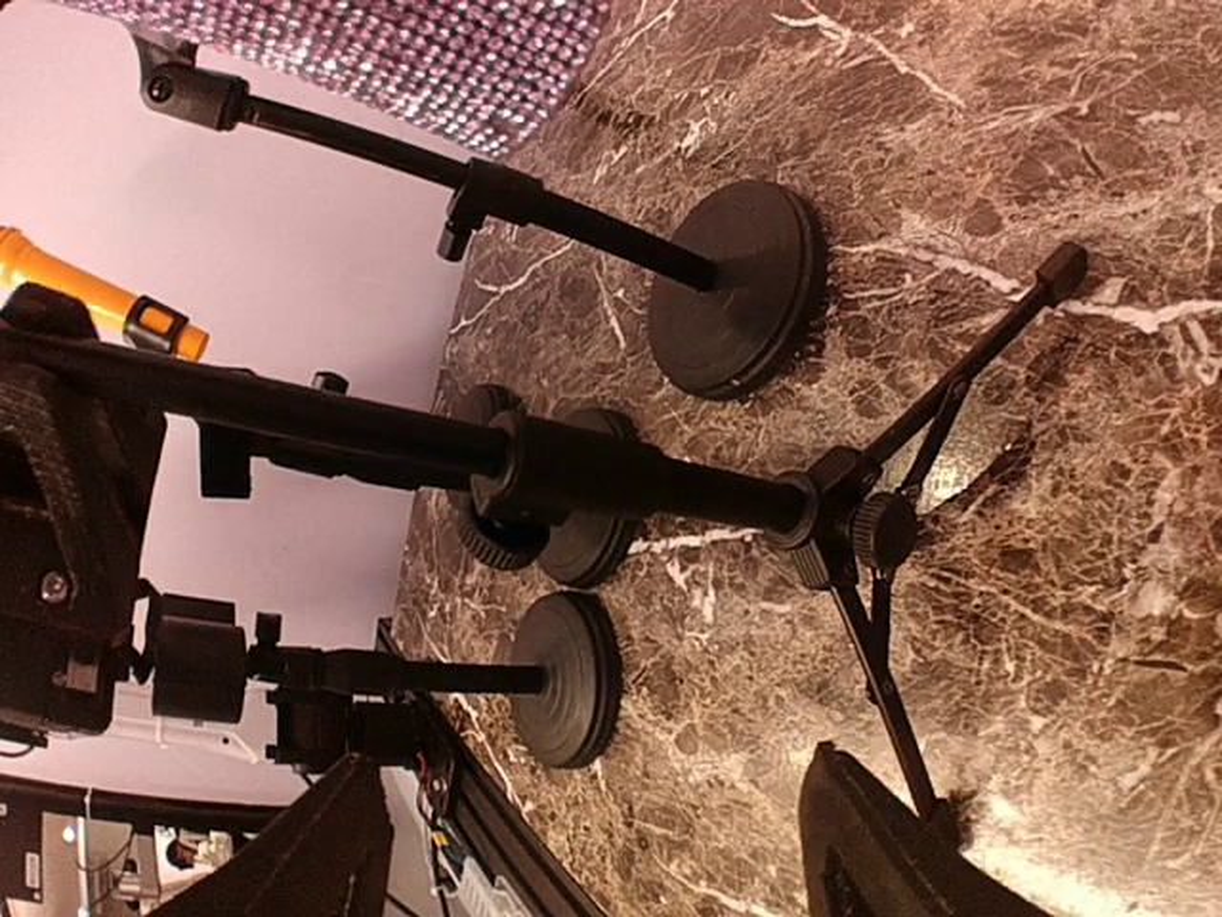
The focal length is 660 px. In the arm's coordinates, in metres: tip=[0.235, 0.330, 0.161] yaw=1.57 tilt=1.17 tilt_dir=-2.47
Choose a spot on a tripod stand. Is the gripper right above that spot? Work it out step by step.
Tripod stand: pixel (537, 469)
Going straight down, the gripper lands at: (989, 713)
Gap right in the picture: about -0.023 m
Gap up in the picture: about 0.061 m
Picture right, in the arm's axes = (cos(yaw), sin(yaw)) = (cos(1.57), sin(1.57)) = (0.001, 1.000)
Picture up, in the arm's axes = (-sin(yaw), cos(yaw)) = (-1.000, 0.001)
Move = gap right * picture right + gap up * picture up = -0.023 * (0.001, 1.000) + 0.061 * (-1.000, 0.001) = (-0.061, -0.023) m
New position = tip + move = (0.235, 0.330) + (-0.061, -0.023) = (0.174, 0.307) m
Distance to move = sqrt((-0.061)^2 + (-0.023)^2) = 0.065 m
Lined up (within 0.02 m)? 0.065 >= 0.02, so no
